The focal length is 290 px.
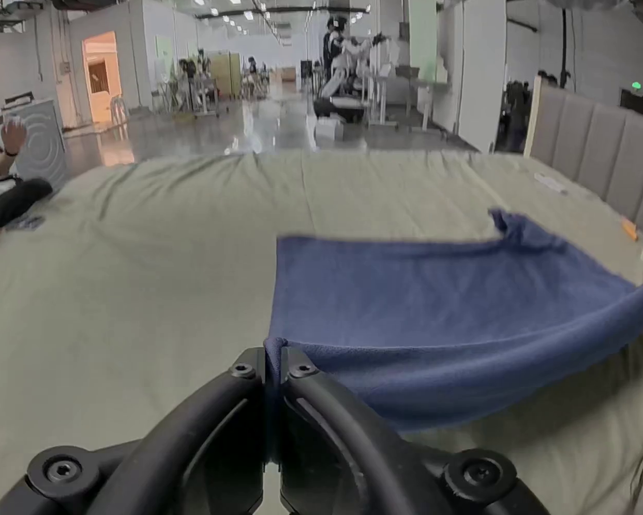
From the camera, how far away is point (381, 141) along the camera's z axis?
3.096 m

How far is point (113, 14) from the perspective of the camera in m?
3.875

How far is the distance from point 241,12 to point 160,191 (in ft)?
23.866

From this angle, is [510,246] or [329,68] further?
[329,68]

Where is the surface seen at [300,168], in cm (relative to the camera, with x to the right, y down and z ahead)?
(-5.9, -26.9, 86.3)

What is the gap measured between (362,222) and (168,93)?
6746mm

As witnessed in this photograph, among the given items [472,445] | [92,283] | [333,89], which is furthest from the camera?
[333,89]

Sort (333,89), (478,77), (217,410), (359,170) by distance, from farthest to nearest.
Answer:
(333,89)
(478,77)
(359,170)
(217,410)

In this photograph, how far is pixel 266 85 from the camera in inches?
231.94

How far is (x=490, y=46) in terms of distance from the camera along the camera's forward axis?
2.144 meters

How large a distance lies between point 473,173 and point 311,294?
2.556ft

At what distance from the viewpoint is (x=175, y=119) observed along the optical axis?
4.599 meters

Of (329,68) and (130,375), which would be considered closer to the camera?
(130,375)

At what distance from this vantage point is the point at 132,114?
5.272 metres

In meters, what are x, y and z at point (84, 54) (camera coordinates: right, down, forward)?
(-5.441, -4.718, 4.181)

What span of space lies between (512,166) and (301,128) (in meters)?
3.215

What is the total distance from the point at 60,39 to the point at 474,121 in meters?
8.419

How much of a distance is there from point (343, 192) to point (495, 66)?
9.069ft

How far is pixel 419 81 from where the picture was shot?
3.424 metres

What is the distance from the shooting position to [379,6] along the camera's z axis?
423.3cm

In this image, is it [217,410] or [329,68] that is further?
[329,68]

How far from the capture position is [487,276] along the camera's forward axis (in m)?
0.464

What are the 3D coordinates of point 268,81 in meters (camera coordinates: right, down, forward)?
(-1.103, -4.027, 5.857)
